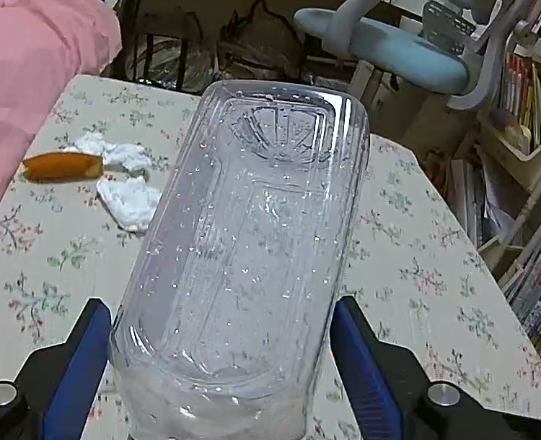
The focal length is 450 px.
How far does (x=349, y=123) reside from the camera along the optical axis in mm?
148

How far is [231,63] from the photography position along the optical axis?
162.3 centimetres

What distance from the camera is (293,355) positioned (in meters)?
0.11

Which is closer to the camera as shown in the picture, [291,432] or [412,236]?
[291,432]

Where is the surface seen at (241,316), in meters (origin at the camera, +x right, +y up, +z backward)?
(-0.007, -0.025, -0.113)

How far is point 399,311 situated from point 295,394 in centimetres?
28.9

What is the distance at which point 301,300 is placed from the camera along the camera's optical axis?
0.385 ft

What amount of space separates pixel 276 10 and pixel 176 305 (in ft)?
6.14

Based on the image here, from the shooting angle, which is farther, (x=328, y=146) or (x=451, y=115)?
(x=451, y=115)

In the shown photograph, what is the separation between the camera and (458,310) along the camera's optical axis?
0.40 metres

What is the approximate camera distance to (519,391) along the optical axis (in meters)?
0.33

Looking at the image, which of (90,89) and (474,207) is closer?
(90,89)

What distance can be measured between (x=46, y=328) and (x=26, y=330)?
0.043 feet

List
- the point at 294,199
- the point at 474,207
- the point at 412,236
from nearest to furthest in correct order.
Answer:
1. the point at 294,199
2. the point at 412,236
3. the point at 474,207

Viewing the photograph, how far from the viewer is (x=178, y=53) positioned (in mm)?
1519

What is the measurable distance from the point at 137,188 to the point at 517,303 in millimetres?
925

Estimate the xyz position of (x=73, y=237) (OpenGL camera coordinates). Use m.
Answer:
(-0.148, -0.014, -0.313)

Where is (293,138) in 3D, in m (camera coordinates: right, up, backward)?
(0.008, 0.026, -0.144)

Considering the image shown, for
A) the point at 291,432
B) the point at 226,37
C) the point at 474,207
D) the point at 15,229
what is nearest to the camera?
the point at 291,432

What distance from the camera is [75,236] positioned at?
315 millimetres

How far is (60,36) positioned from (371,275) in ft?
1.78

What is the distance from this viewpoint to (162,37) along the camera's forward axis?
1504 millimetres

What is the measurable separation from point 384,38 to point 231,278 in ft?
2.73
